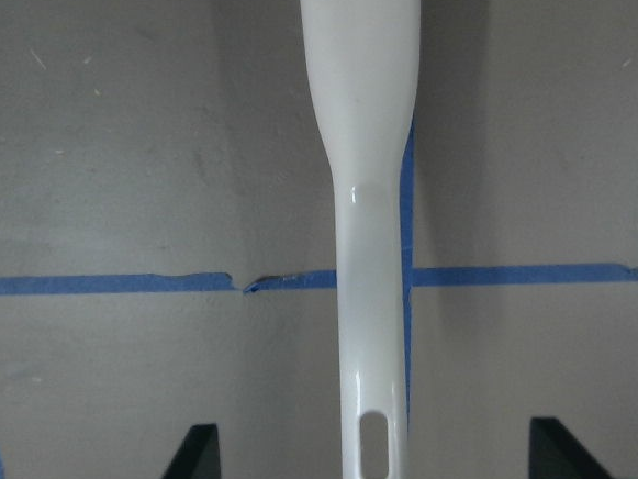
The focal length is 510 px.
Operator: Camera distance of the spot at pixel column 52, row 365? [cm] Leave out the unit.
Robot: 27.5
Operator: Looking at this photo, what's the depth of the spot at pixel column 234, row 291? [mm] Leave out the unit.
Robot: 254
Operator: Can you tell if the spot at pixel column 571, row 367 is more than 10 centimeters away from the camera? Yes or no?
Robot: Yes.
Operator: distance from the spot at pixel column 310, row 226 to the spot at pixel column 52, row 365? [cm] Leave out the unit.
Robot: 16.1
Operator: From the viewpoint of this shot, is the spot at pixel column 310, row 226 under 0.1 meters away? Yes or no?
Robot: No.
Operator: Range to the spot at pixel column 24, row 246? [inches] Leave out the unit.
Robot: 10.0
